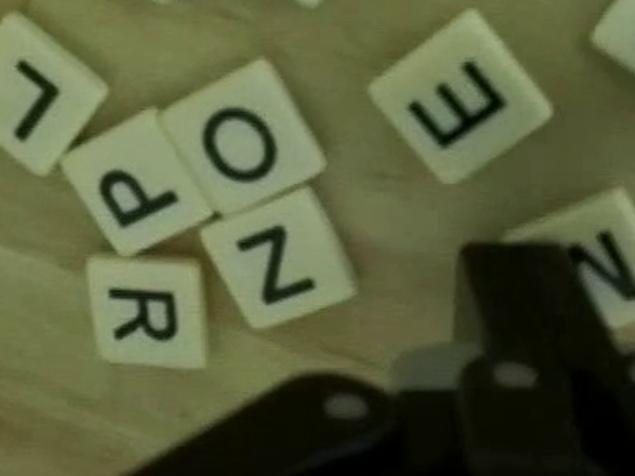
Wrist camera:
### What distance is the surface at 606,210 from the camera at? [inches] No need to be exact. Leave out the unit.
7

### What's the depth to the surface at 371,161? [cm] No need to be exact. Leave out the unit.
18

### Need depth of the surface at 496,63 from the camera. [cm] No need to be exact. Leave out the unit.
16

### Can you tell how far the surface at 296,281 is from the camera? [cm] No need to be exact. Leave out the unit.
18

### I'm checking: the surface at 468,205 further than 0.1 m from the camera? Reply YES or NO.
YES

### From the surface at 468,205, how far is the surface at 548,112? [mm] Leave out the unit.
19

